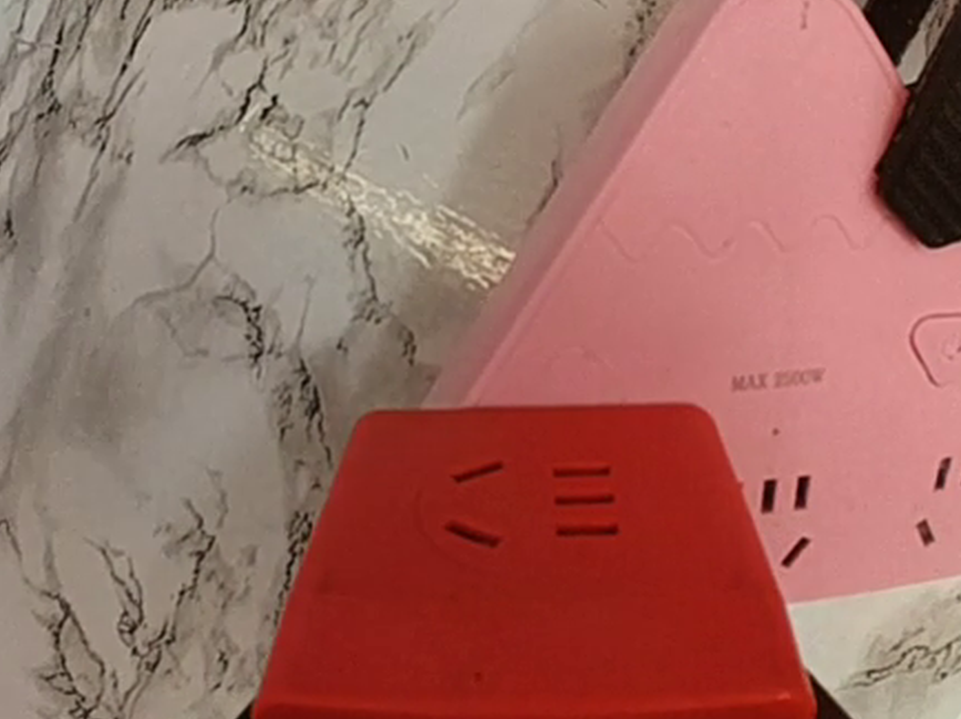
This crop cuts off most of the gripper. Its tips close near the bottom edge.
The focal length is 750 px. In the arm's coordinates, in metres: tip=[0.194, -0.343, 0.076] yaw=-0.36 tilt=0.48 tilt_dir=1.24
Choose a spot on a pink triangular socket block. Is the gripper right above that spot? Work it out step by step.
Pink triangular socket block: pixel (716, 262)
Spot straight below the gripper: (536, 705)
Error right in the picture ≈ 0.028 m
Error up in the picture ≈ 0.062 m
Picture right, in the arm's axes = (cos(yaw), sin(yaw)) = (cos(-0.36), sin(-0.36)) = (0.936, -0.352)
Picture up, in the arm's axes = (-sin(yaw), cos(yaw)) = (0.352, 0.936)
Move = error right × picture right + error up × picture up = 0.028 × (0.936, -0.352) + 0.062 × (0.352, 0.936) = (0.048, 0.048) m
Target = tip + move = (0.194, -0.343) + (0.048, 0.048) = (0.242, -0.295) m
Distance to move = √(0.048² + 0.048²) = 0.068 m
Lined up (within 0.02 m)? 0.068 ≥ 0.02, so no
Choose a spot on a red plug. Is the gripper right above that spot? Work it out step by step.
Red plug: pixel (539, 631)
Spot straight below the gripper: (536, 705)
Error right in the picture ≈ 0.002 m
Error up in the picture ≈ 0.021 m
Picture right, in the arm's axes = (cos(yaw), sin(yaw)) = (cos(-0.36), sin(-0.36)) = (0.936, -0.352)
Picture up, in the arm's axes = (-sin(yaw), cos(yaw)) = (0.352, 0.936)
Move = error right × picture right + error up × picture up = 0.002 × (0.936, -0.352) + 0.021 × (0.352, 0.936) = (0.009, 0.019) m
Target = tip + move = (0.194, -0.343) + (0.009, 0.019) = (0.203, -0.324) m
Distance to move = √(0.009² + 0.019²) = 0.021 m
Lined up (within 0.02 m)? 0.021 ≥ 0.02, so no
